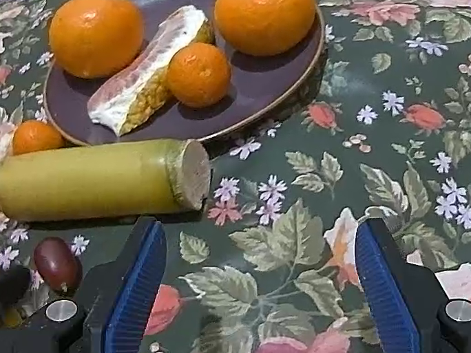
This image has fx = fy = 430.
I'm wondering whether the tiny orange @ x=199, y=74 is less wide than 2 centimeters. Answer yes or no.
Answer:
no
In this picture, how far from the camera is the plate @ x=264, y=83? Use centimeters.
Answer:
approx. 25.3 centimeters
